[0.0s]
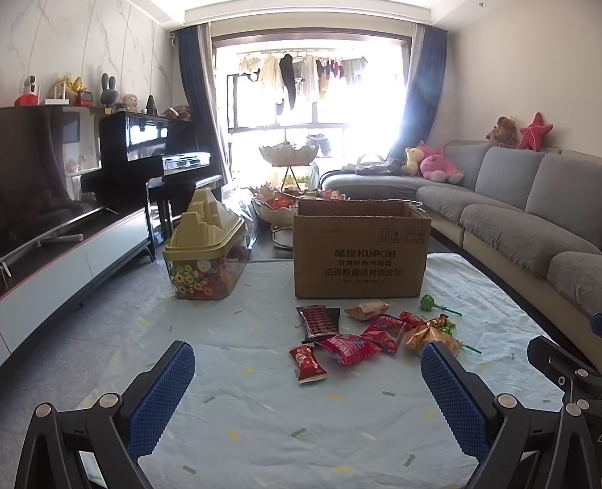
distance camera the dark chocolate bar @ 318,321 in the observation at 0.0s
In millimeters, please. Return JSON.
{"estimate_mm": 386}
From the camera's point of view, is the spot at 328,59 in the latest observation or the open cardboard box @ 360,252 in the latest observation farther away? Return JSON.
{"estimate": "spot at 328,59 in the latest observation"}
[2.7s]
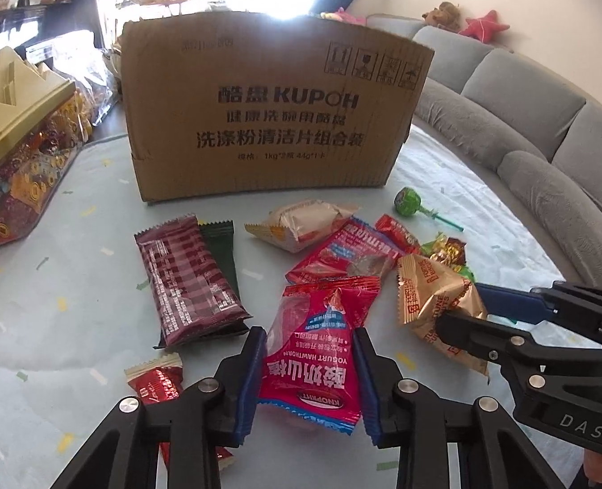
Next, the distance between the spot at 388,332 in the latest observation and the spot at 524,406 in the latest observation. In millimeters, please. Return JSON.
{"estimate_mm": 100}
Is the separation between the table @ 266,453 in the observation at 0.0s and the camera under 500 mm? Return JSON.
{"estimate": true}
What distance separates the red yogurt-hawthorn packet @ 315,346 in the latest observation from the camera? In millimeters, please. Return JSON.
{"estimate_mm": 103}
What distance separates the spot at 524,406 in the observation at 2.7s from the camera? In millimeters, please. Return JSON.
{"estimate_mm": 58}
